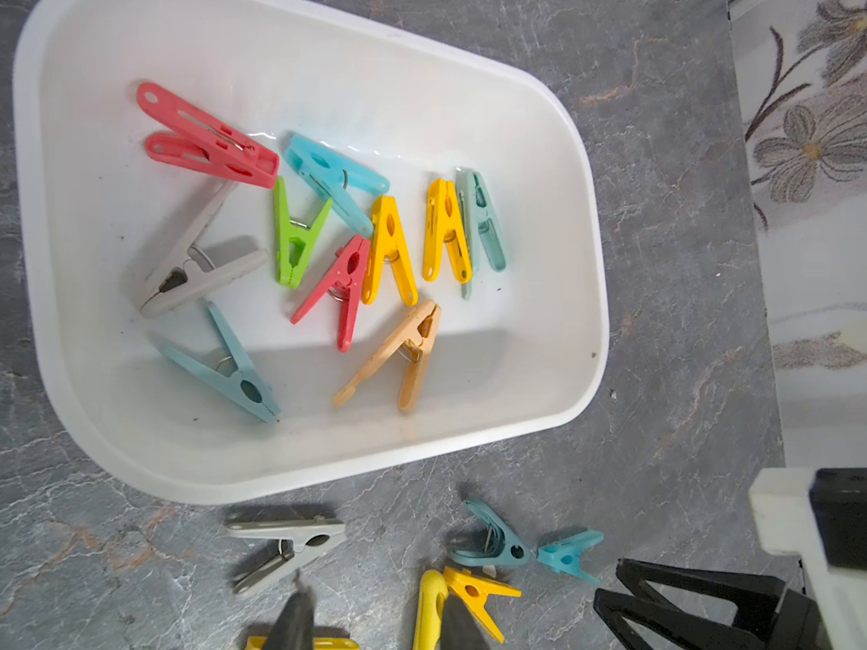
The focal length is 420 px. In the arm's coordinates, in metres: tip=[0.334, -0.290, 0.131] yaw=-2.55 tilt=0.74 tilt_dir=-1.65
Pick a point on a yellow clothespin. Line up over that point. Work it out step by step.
Yellow clothespin: at (426, 639)
Where the gripper would land: (372, 611)
Gap right in the image ≈ -0.001 m
Gap up in the image ≈ 0.003 m
Image right, in the arm's axes = (cos(yaw), sin(yaw)) = (cos(-2.55), sin(-2.55)) = (-0.830, -0.558)
Image up, in the arm's axes = (-sin(yaw), cos(yaw)) = (0.558, -0.830)
Move = gap right · image right + gap up · image up = -0.001 · (-0.830, -0.558) + 0.003 · (0.558, -0.830) = (0.003, -0.002) m
Goal = tip + move = (0.334, -0.290) + (0.003, -0.002) = (0.337, -0.292) m
Distance to move = √(0.003² + (-0.002)²) = 0.004 m
Lined up already (within 0.02 m)? 0.004 < 0.02, so yes
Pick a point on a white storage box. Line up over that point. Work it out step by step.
White storage box: at (39, 274)
Where the gripper would land: (372, 611)
Gap right in the image ≈ -0.072 m
Gap up in the image ≈ 0.077 m
Image right, in the arm's axes = (cos(yaw), sin(yaw)) = (cos(-2.55), sin(-2.55)) = (-0.830, -0.558)
Image up, in the arm's axes = (-sin(yaw), cos(yaw)) = (0.558, -0.830)
Move = gap right · image right + gap up · image up = -0.072 · (-0.830, -0.558) + 0.077 · (0.558, -0.830) = (0.103, -0.024) m
Goal = tip + move = (0.334, -0.290) + (0.103, -0.024) = (0.437, -0.314) m
Distance to move = √(0.103² + (-0.024)²) = 0.106 m
Lined up already (within 0.02 m)? 0.106 ≥ 0.02, so no
